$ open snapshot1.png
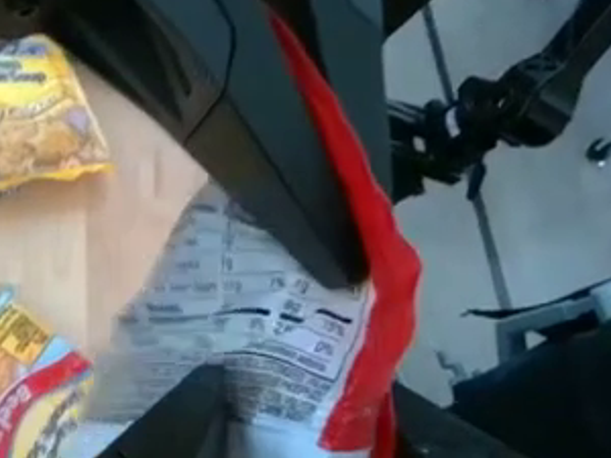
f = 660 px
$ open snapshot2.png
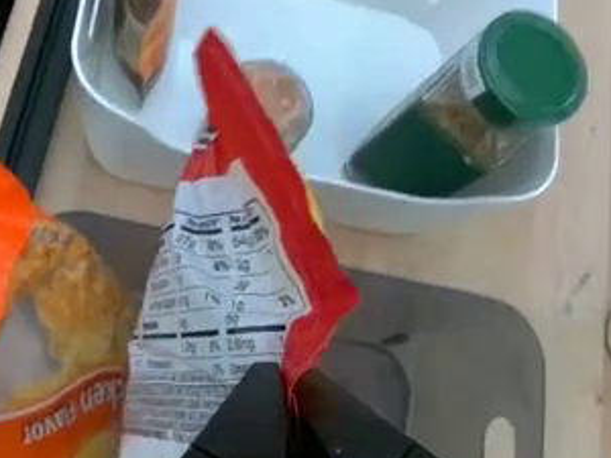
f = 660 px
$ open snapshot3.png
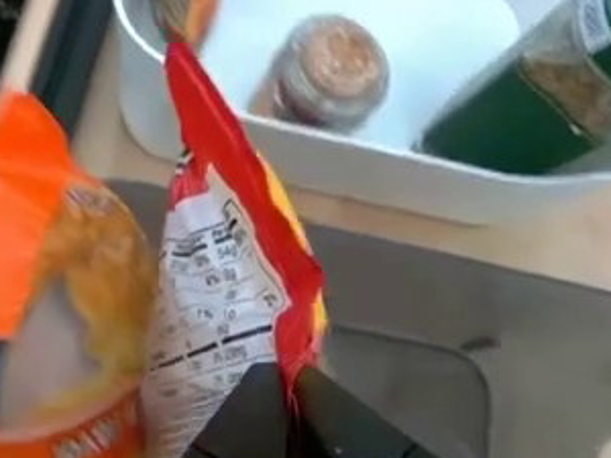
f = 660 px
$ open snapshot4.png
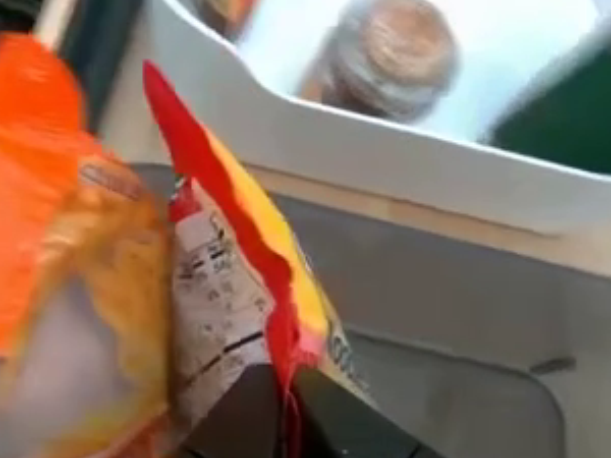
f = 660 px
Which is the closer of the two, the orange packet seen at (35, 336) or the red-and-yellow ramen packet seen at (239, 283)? The orange packet
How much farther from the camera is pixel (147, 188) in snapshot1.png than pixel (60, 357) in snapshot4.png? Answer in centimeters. 42.9 cm
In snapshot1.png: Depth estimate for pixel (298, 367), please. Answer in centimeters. 10.0 cm
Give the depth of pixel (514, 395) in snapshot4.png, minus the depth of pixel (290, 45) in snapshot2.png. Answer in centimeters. -10.3 cm
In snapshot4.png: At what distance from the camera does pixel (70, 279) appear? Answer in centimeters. 9.8 cm
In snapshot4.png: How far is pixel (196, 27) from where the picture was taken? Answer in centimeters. 16.0 cm
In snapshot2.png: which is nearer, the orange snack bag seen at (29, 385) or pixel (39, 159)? The orange snack bag seen at (29, 385)
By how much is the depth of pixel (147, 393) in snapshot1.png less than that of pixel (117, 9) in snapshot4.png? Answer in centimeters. 12.2 cm
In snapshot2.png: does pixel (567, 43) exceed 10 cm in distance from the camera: Yes
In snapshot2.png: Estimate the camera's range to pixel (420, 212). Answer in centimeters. 29.3 cm
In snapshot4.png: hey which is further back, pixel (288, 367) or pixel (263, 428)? Pixel (288, 367)
